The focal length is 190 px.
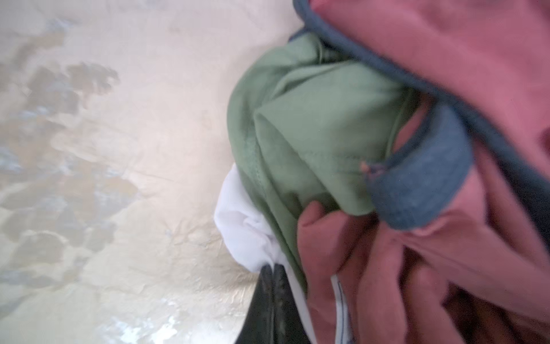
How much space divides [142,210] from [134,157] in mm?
36

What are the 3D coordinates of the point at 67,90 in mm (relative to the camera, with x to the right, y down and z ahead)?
(-151, -54, 142)

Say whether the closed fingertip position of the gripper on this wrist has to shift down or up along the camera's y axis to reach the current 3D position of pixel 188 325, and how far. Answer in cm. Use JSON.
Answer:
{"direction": "down", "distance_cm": 4.2}

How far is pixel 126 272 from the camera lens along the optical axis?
12.4 centimetres

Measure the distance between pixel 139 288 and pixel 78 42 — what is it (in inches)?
7.00

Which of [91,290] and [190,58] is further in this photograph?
[190,58]

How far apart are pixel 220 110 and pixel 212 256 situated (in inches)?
3.89

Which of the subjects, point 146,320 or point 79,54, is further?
point 79,54

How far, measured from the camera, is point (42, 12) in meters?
0.15

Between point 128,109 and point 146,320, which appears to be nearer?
point 146,320

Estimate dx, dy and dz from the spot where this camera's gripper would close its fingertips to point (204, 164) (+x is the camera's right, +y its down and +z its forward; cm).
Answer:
(-4.8, -5.4, 4.6)

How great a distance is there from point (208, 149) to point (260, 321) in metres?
0.11

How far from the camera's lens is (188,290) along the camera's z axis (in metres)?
0.12

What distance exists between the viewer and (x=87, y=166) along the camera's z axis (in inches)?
5.27

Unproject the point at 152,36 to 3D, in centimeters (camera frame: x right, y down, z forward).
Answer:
(-9.7, -10.0, 15.6)

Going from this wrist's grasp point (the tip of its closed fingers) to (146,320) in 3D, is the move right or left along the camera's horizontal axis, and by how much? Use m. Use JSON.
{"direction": "left", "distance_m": 0.077}

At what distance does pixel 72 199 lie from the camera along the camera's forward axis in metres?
0.13

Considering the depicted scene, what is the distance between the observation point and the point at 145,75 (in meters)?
0.15

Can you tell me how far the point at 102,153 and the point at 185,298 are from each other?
11.0 cm

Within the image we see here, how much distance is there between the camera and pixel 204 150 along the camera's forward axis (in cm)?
14.2

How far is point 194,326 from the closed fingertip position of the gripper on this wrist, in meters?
0.07

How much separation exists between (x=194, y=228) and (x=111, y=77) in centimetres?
12.5

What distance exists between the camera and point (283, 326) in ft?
0.20

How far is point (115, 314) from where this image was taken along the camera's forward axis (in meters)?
0.12

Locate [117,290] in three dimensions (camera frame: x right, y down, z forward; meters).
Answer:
(-0.098, 0.072, 0.122)
